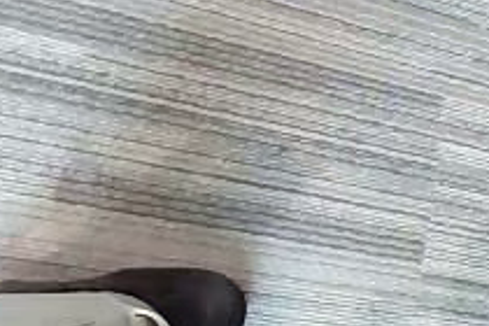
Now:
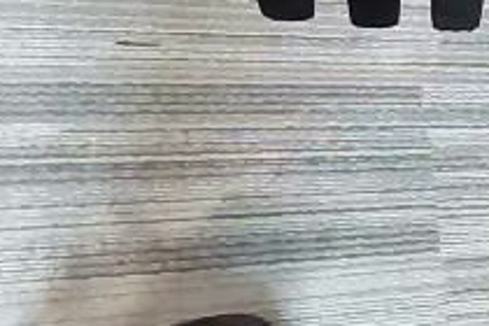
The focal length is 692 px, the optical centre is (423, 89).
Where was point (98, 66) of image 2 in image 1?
[136, 0]
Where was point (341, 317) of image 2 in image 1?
[309, 304]
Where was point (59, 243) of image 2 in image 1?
[56, 163]
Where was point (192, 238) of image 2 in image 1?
[185, 190]
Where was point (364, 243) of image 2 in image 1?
[350, 237]
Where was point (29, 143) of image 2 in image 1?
[51, 58]
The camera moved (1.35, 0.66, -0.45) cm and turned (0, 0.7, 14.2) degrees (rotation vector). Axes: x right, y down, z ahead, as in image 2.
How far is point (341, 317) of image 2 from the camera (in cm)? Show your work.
Same point in image 1: (309, 304)
Lens distortion: small
Without the rotation = (309, 304) rotated by (0, -0.7, -14.2) degrees = (357, 327)
Parallax in x = 357 − 341 = 16 px
Pixels from centre = 357 − 423 = -66 px
Depth = (focal length × move right − pixels from centre × move ahead) ÷ parallax = (692 × 1.35 − (-66) × (-0.45)) ÷ 16 = (934.2 − 29.7) ÷ 16 = 904.5 ÷ 16 = 56.5 cm
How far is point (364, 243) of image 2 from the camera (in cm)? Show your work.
Same point in image 1: (350, 237)
Lens distortion: small
Without the rotation = (350, 237) rotated by (0, -0.7, -14.2) degrees = (380, 252)
Parallax in x = 380 − 364 = 16 px
Pixels from centre = 380 − 423 = -43 px
Depth = (focal length × move right − pixels from centre × move ahead) ÷ parallax = (692 × 1.35 − (-43) × (-0.45)) ÷ 16 = (934.2 − 19.35) ÷ 16 = 914.85 ÷ 16 = 57.2 cm
